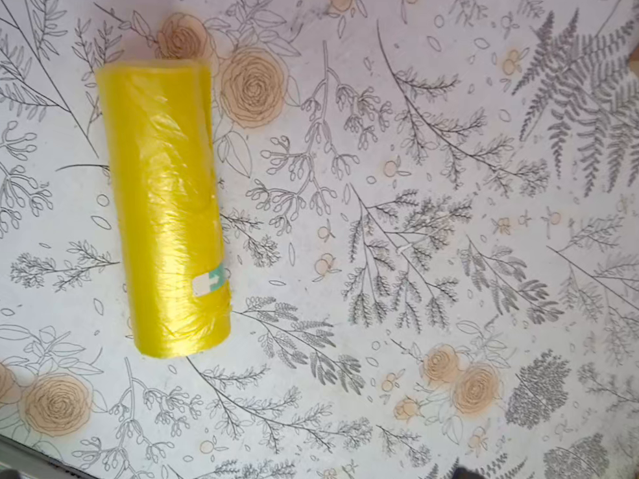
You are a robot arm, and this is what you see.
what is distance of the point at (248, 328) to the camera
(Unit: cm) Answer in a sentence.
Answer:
The range from the camera to the point at (248, 328) is 26.3 centimeters.
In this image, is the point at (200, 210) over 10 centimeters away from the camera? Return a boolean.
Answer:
true
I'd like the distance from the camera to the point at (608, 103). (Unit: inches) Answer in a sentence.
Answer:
From where the picture was taken, the point at (608, 103) is about 12.7 inches away.
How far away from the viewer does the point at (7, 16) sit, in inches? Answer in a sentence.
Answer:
The camera is separated from the point at (7, 16) by 7.1 inches.
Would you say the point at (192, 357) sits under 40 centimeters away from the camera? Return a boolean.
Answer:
true
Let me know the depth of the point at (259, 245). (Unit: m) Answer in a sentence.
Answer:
The camera sees the point at (259, 245) at a depth of 0.253 meters.
